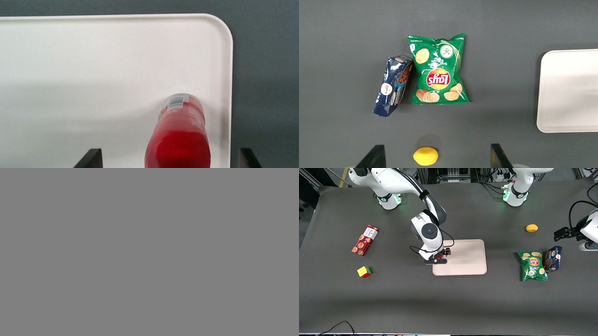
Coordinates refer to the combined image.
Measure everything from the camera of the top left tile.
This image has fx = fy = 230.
What's the offset between my fingertips and the coke bottle at pixel (178,144), per axis of my own frame? (Unit: cm)
right 0.7, up 0.8, back 0.4
Camera view: the pale tray at pixel (78,66) left or right of the gripper?
left
How much more forward travel do the fingers need to be level with the pale tray at pixel (78,66)? (Unit: cm) Digits only.
13.1
how far is the pale tray at pixel (78,66) off the gripper line vertically in the hand cam
(Unit: cm)
up 4.5
